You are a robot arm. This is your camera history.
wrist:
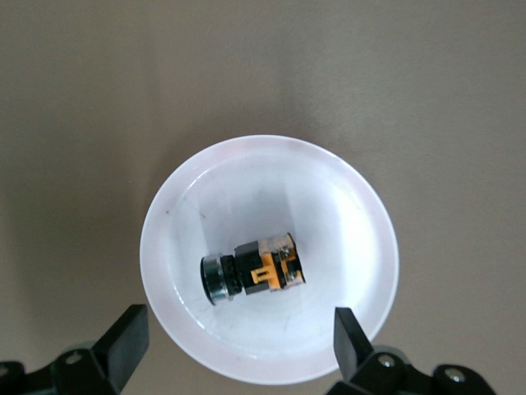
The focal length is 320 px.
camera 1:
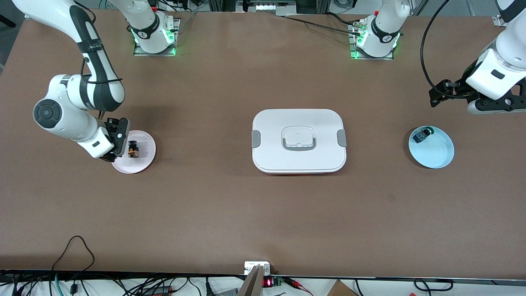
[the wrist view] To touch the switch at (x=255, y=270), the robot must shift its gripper 5mm to the right, 6mm up and 48mm forward.
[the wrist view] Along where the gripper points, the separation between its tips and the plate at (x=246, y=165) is 77mm.
